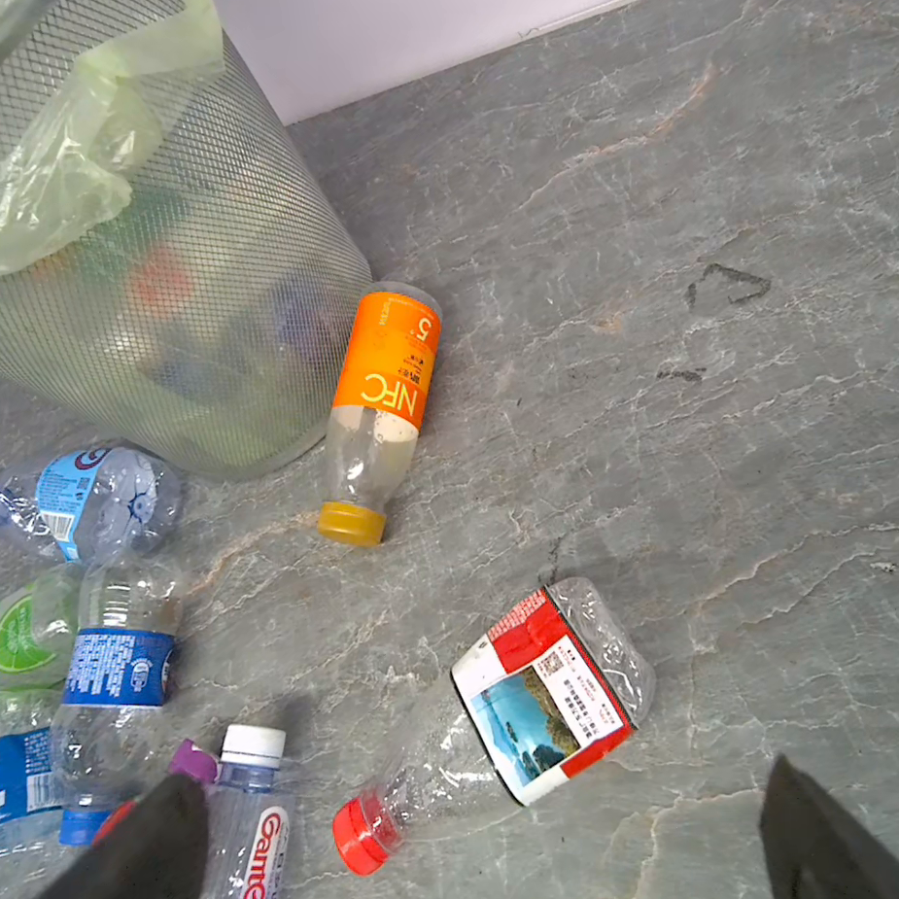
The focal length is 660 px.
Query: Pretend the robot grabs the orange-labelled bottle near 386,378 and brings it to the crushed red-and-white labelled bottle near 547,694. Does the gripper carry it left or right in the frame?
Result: right
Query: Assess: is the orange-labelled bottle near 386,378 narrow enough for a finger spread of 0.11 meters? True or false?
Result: true
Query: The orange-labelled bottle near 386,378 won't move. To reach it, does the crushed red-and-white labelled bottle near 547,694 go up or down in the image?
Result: up
